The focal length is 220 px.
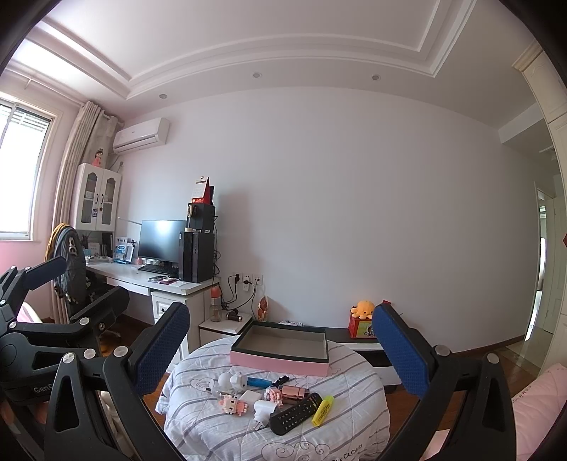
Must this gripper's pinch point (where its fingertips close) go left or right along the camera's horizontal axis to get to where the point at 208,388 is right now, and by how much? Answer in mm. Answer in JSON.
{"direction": "left", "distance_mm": 170}

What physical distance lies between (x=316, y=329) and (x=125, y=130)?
280.4 centimetres

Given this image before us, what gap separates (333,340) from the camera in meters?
1.402

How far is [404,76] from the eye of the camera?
1266 millimetres

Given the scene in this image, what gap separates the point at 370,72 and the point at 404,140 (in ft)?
2.287

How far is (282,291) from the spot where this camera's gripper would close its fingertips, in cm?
163.4

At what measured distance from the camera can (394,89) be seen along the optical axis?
150.9cm

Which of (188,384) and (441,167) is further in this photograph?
(441,167)

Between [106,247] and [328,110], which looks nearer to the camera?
[328,110]

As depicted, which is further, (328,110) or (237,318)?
(328,110)

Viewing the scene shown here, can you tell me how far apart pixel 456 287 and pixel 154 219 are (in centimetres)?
298.6

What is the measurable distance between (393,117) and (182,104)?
2.235m

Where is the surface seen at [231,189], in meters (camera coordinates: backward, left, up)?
(-1.808, 0.407, 0.458)

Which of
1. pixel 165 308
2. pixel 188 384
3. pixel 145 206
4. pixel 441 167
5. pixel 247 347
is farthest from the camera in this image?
pixel 145 206

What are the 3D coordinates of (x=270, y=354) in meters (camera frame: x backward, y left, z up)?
(-0.554, 0.025, -0.313)

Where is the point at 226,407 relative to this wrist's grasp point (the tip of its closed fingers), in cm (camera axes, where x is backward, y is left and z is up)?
(-22.0, 11.0, -30.5)

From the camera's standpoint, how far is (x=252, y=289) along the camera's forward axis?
1747 mm

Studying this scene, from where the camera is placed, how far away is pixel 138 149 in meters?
1.991

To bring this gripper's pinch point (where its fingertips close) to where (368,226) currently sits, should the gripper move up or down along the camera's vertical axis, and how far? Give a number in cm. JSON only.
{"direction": "up", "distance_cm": 16.5}

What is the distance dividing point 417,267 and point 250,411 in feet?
5.613

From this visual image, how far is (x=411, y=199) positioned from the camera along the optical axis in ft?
5.176

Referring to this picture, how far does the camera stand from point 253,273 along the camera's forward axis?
1.760 m

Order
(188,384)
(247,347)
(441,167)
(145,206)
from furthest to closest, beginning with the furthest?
(145,206), (441,167), (247,347), (188,384)

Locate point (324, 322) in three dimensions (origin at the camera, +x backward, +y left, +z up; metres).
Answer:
(-1.670, -0.368, -0.651)

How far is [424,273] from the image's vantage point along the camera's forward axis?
154.4 cm

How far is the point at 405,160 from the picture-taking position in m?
1.588

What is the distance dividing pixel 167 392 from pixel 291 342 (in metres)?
0.468
